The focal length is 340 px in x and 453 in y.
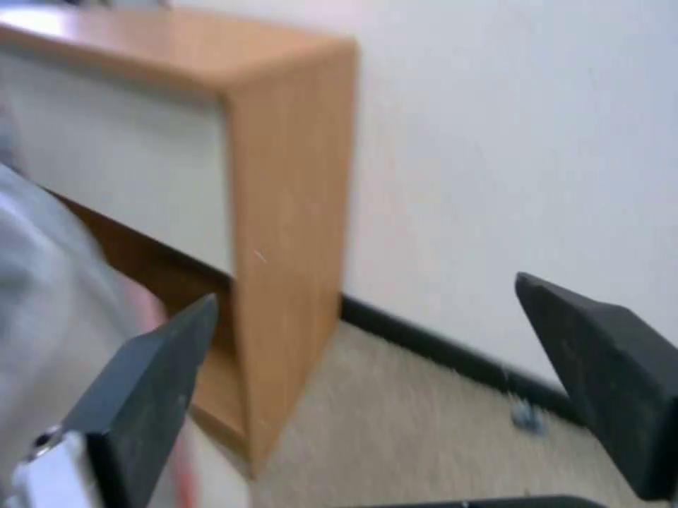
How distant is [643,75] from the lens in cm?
41.6

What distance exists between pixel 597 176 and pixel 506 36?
193 mm

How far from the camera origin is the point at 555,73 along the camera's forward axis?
0.450 meters

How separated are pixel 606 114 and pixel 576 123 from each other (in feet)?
0.106

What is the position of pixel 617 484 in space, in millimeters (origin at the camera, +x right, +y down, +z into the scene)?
(454, 277, 558)

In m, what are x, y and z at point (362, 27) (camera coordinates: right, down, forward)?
(0.035, -0.265, 0.526)

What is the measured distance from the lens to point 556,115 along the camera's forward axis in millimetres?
466

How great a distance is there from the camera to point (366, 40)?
53.0cm

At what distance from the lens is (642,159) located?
1.460 feet

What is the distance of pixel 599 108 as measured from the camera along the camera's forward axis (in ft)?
1.458

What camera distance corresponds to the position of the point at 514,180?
51.7 centimetres

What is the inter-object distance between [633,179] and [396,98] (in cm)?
33.4

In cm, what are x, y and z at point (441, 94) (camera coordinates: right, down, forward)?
(15.3, -18.5, 51.4)

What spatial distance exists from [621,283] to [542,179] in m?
0.167

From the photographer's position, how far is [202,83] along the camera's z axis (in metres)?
0.289

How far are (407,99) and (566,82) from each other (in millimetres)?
211

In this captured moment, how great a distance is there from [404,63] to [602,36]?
0.247 m

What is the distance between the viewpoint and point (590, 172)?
474 mm
